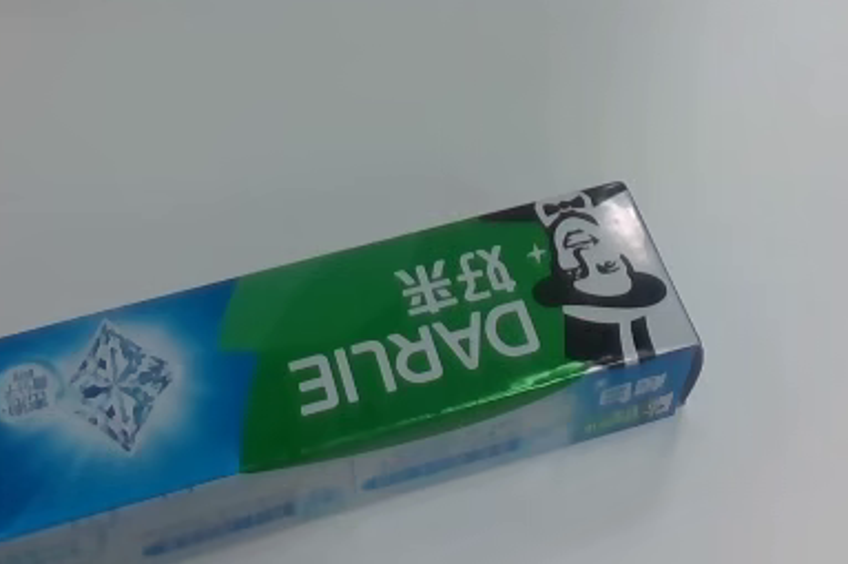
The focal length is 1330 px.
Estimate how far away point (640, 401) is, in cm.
35.2
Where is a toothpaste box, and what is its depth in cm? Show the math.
Pixel: (293, 405)
Edge pixels: (240, 276), (309, 519)
Size in the image = sqrt((309 - 240)**2 + (519 - 276)**2) = 253 px
Actual size ~ 6.3 cm
Distance from the camera = focal length * actual size / size in the image = 1330 * 6.3 / 253 = 33.1 cm
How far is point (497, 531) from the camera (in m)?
0.344
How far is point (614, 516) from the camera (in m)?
0.347
